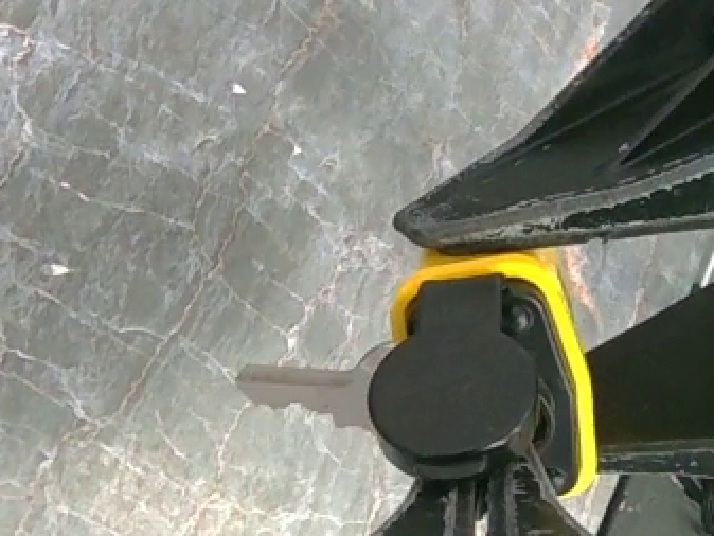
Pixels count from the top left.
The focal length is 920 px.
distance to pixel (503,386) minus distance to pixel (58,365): -10.8 centimeters
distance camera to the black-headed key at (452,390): 12.0 centimeters
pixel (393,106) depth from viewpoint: 30.2 centimeters
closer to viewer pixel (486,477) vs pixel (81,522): pixel (486,477)
